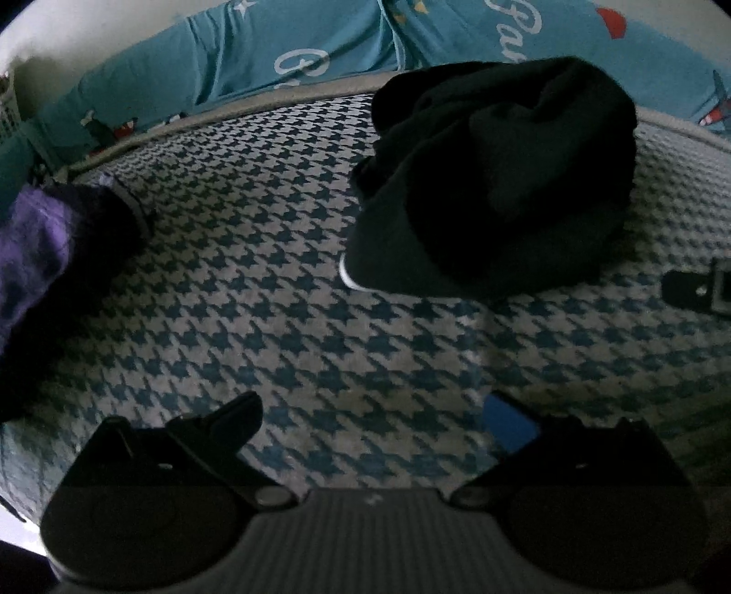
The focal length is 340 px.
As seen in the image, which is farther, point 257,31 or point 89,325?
point 257,31

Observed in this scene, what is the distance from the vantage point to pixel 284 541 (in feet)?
0.15

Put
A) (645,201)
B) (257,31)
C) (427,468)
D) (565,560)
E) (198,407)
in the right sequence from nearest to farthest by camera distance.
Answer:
(565,560), (427,468), (198,407), (645,201), (257,31)

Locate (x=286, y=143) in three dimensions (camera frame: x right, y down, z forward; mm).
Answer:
(-82, -161, 288)

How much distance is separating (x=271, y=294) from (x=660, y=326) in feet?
0.75

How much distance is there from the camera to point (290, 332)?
0.18 meters

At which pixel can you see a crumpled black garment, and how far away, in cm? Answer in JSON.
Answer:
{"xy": [494, 183], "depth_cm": 16.0}

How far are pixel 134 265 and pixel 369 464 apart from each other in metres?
0.24

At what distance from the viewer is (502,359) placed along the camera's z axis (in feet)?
0.49

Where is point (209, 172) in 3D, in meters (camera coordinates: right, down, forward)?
(-0.156, -0.135, 0.281)

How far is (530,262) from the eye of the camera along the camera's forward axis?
154 mm

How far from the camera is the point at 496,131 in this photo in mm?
159

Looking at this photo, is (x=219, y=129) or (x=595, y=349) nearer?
(x=595, y=349)

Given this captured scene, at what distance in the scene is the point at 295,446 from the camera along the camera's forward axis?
142 millimetres

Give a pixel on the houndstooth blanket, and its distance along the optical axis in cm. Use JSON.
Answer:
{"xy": [274, 297], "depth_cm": 19.1}

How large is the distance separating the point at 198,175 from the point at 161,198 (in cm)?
4.3

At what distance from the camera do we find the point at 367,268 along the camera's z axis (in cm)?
16.8

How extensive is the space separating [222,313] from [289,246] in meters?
0.06

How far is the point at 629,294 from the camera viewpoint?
0.514 feet
